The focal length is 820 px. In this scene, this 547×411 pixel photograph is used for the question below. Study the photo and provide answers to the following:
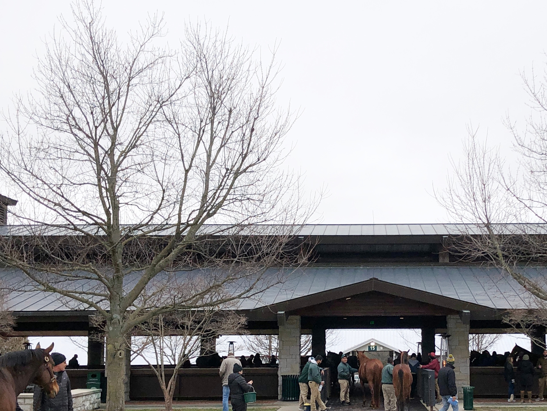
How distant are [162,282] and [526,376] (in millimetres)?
12432

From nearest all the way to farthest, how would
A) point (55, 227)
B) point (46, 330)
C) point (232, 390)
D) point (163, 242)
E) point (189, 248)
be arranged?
point (232, 390)
point (55, 227)
point (189, 248)
point (163, 242)
point (46, 330)

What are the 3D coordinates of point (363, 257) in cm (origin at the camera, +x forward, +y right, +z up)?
(3273, 358, -208)

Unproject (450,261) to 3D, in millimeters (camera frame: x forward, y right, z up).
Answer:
(31813, 6954, -2212)

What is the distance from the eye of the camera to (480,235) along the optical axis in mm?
23367

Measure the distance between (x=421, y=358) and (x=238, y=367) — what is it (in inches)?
504

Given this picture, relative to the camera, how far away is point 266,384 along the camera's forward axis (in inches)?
1100

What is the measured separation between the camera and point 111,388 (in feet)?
61.1

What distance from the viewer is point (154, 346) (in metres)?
24.7

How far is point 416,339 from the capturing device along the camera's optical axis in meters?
75.2

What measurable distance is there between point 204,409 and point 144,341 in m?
2.73

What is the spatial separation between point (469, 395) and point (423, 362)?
16.9ft

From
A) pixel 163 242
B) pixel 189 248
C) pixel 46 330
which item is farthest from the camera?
pixel 46 330

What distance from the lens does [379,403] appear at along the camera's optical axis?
25252 millimetres

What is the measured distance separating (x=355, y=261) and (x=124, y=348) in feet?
45.4

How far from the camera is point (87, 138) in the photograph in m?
18.9

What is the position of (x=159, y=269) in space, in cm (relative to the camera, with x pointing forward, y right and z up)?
(1895, -252, -145)

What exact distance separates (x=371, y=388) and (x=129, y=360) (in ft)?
23.7

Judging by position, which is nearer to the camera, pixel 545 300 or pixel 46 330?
pixel 545 300

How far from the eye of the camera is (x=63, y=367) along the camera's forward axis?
11.9m

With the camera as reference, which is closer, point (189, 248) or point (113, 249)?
point (113, 249)

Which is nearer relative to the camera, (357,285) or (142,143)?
(142,143)

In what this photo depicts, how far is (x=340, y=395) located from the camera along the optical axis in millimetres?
26776
